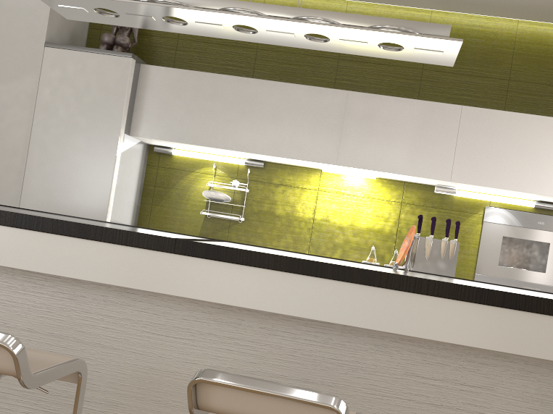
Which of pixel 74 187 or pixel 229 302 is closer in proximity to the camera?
pixel 229 302

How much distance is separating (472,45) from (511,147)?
769 mm

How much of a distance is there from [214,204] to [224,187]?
152 mm

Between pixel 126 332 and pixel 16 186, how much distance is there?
1.75 meters

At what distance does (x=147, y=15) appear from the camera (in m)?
2.63

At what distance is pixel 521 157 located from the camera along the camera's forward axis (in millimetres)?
3483

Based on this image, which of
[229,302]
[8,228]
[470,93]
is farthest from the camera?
[470,93]

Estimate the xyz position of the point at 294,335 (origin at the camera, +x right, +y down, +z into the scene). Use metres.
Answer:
(0.07, 0.47, 2.35)

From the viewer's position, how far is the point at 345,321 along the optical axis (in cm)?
212

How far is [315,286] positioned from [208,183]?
2.00 meters

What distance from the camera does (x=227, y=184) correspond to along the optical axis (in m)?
4.09

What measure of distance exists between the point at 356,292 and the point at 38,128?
2.47 m

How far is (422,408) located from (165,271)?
1.03 m

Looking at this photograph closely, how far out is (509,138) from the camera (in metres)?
3.50

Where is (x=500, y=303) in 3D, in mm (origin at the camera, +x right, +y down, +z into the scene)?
(726, 313, 2040)

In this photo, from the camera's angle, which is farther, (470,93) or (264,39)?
(470,93)

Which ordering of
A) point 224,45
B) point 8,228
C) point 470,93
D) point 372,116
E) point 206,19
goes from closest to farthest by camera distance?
point 8,228 → point 206,19 → point 372,116 → point 470,93 → point 224,45

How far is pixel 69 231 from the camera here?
7.53 ft

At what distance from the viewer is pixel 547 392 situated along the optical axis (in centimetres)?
219

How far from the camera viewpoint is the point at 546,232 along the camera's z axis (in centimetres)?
374

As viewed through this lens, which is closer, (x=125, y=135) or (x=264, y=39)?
(x=264, y=39)

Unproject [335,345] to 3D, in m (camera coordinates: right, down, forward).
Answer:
(0.21, 0.51, 2.33)

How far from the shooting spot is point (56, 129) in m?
3.79
